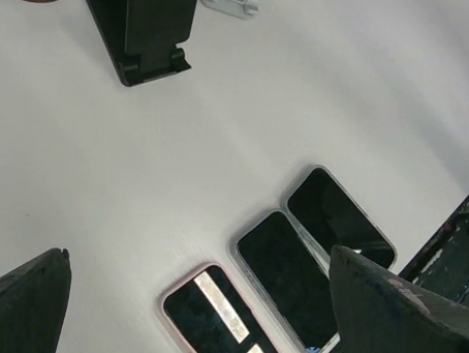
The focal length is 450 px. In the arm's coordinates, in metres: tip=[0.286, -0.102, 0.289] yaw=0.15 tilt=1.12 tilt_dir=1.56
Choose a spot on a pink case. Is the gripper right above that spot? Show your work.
Pink case: at (229, 337)
Spot straight below the gripper: (103, 281)
Gap right in the picture ≈ 0.121 m
Gap up in the picture ≈ -0.053 m
Picture right, in the arm's axes = (cos(yaw), sin(yaw)) = (cos(0.15), sin(0.15)) = (0.989, 0.149)
Picture up, in the arm's axes = (-sin(yaw), cos(yaw)) = (-0.149, 0.989)
Move = gap right · picture right + gap up · picture up = 0.121 · (0.989, 0.149) + (-0.053) · (-0.149, 0.989) = (0.128, -0.034) m
Goal = tip + move = (0.286, -0.102) + (0.128, -0.034) = (0.414, -0.136) m
Length of the move = √(0.128² + (-0.034)²) = 0.132 m
Lined up (within 0.02 m)? 0.132 ≥ 0.02, so no
